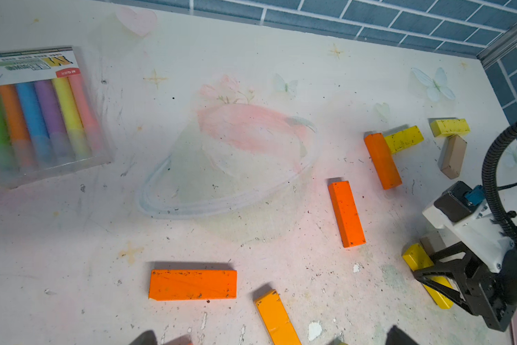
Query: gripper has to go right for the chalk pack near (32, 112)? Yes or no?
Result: No
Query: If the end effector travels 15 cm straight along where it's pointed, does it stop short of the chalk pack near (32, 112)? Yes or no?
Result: Yes
